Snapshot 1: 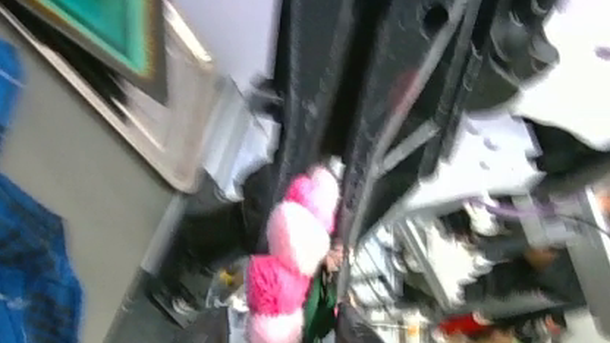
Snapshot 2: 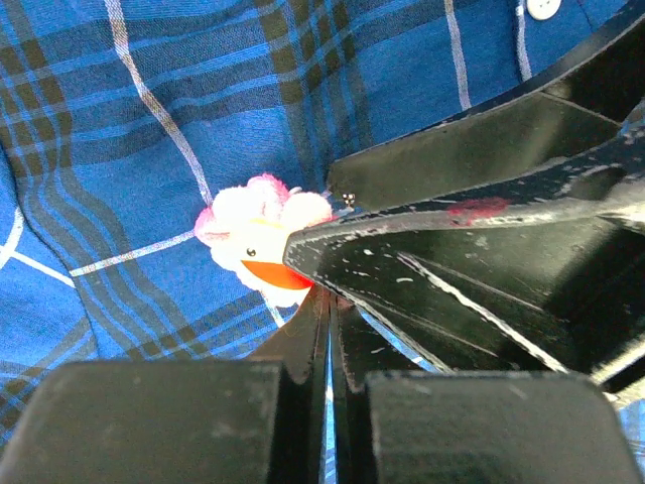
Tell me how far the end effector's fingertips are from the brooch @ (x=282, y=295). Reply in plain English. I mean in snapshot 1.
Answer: The gap is 1.2in.
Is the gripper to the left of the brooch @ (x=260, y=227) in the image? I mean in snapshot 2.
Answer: No
